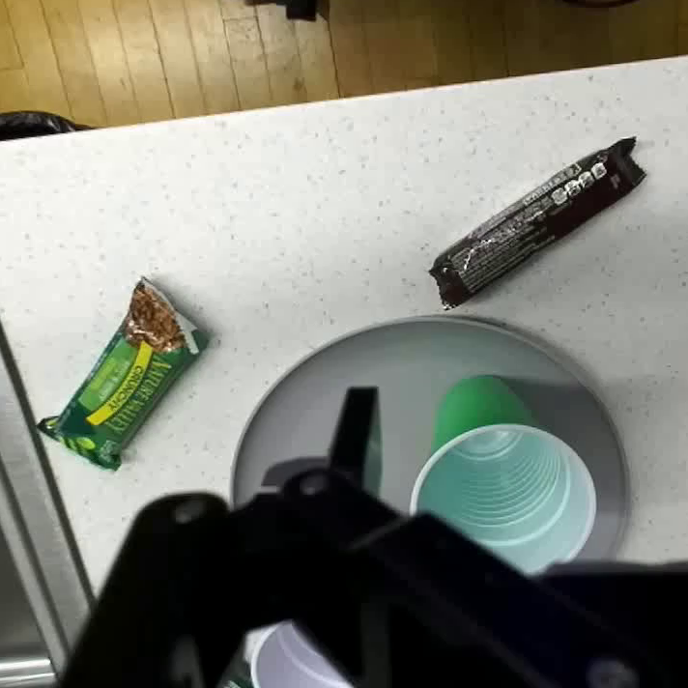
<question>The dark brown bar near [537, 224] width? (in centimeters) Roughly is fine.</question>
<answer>~3 centimeters</answer>
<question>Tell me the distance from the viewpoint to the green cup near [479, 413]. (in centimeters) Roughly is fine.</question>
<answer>~39 centimeters</answer>
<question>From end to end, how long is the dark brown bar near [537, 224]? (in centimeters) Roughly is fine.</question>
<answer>~13 centimeters</answer>
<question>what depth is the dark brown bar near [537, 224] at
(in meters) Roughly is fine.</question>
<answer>~0.40 meters</answer>
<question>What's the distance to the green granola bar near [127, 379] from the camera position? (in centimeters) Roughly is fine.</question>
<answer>~43 centimeters</answer>
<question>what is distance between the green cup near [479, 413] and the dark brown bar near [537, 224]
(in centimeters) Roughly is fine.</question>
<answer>~11 centimeters</answer>
